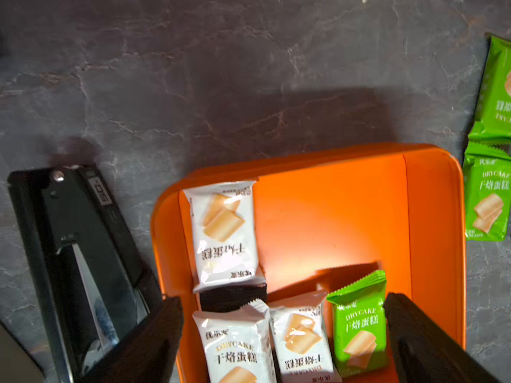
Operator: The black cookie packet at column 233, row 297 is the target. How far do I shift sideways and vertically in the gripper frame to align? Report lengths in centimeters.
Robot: 3.9 cm left and 7.7 cm down
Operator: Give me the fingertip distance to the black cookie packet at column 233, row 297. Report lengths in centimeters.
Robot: ~10.7 cm
